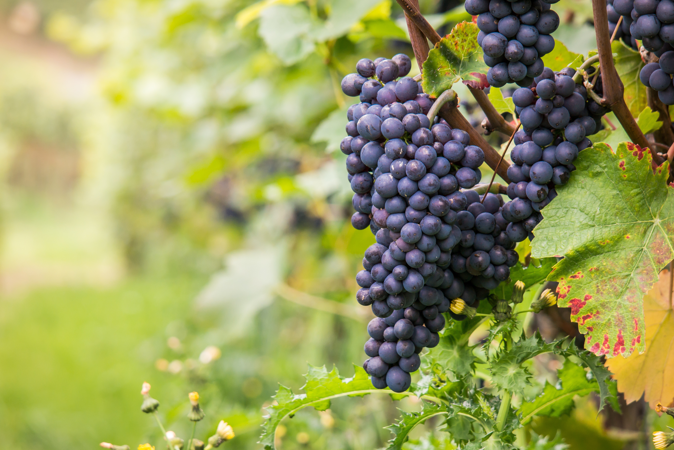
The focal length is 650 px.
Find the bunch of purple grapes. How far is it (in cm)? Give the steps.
Pixel: (416, 218)
Edges: (400, 57), (408, 386)
Size in the image = √((408 - 400)² + (386 - 57)²) = 329 px
Actual size ≈ 19.5 cm
Distance from the camera = focal length · actual size / size in the image = 650 · 19.5 / 329 = 38.5 cm
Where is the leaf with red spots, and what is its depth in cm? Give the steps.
Pixel: (455, 61)
Edges: (428, 94), (479, 30)
Size in the image = √((479 - 428)² + (94 - 30)²) = 82 px
Actual size ≈ 4.9 cm
Distance from the camera = focal length · actual size / size in the image = 650 · 4.9 / 82 = 38.8 cm
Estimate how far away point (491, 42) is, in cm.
36.7
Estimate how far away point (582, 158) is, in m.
0.389
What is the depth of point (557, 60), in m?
0.455
